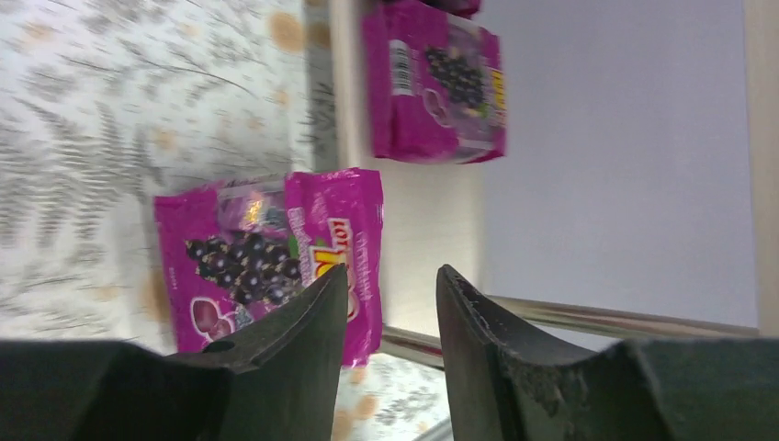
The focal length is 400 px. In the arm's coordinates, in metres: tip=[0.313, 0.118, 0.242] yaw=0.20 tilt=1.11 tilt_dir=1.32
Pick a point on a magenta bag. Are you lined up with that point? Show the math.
Magenta bag: pixel (436, 94)
Where the gripper would land, going straight down: (239, 264)
Gap right in the image ≈ 0.164 m
Gap up in the image ≈ 0.151 m
Image right, in the arm's axes = (cos(yaw), sin(yaw)) = (cos(0.20), sin(0.20)) = (0.980, 0.199)
Image up, in the arm's axes = (-sin(yaw), cos(yaw)) = (-0.199, 0.980)
Move = gap right * image right + gap up * image up = 0.164 * (0.980, 0.199) + 0.151 * (-0.199, 0.980) = (0.131, 0.181) m
Goal = tip + move = (0.313, 0.118) + (0.131, 0.181) = (0.444, 0.299) m
Distance to move = sqrt(0.131^2 + 0.181^2) = 0.223 m
Lined up (within 0.02 m)? 0.223 >= 0.02, so no
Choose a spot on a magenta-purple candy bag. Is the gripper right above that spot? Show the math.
Magenta-purple candy bag: pixel (333, 199)
Where the gripper would land, going straight down: (239, 264)
Gap right in the image ≈ 0.042 m
Gap up in the image ≈ 0.042 m
Image right, in the arm's axes = (cos(yaw), sin(yaw)) = (cos(0.20), sin(0.20)) = (0.980, 0.199)
Image up, in the arm's axes = (-sin(yaw), cos(yaw)) = (-0.199, 0.980)
Move = gap right * image right + gap up * image up = 0.042 * (0.980, 0.199) + 0.042 * (-0.199, 0.980) = (0.033, 0.050) m
Goal = tip + move = (0.313, 0.118) + (0.033, 0.050) = (0.346, 0.168) m
Distance to move = sqrt(0.033^2 + 0.050^2) = 0.060 m
Lined up (within 0.02 m)? 0.060 >= 0.02, so no
